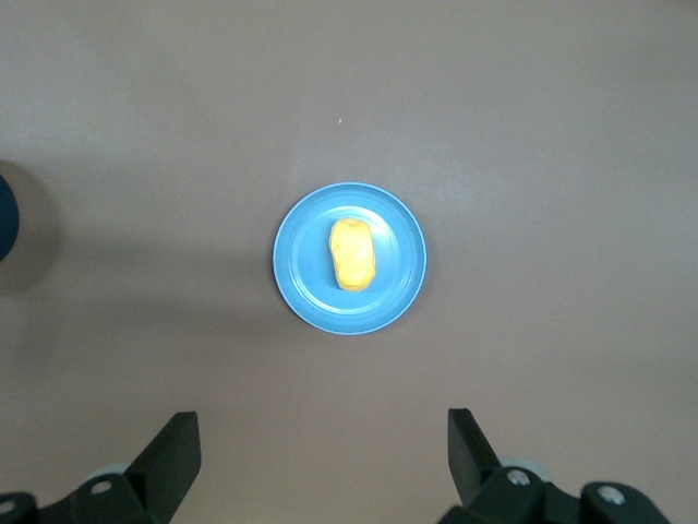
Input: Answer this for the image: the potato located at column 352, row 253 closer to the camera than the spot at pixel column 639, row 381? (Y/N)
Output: Y
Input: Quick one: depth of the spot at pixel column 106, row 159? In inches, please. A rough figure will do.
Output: 21 in
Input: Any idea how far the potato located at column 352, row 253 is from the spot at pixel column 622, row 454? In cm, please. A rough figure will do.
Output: 50 cm
